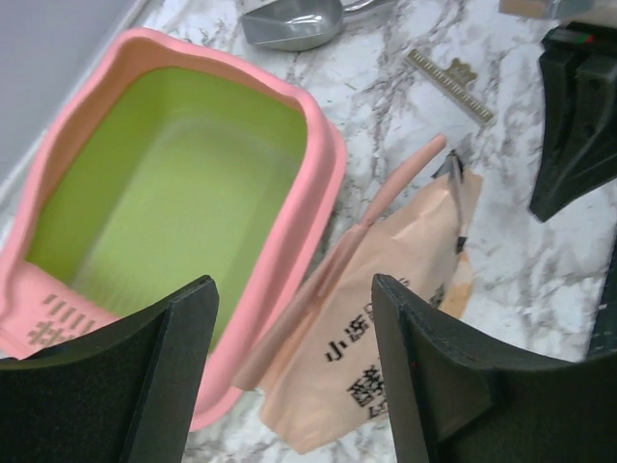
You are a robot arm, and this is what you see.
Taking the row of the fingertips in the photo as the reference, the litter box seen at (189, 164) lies above it.
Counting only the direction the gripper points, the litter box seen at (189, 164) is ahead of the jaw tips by 30.5 cm.
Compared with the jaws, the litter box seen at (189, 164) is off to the left.
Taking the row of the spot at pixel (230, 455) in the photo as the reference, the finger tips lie above it.
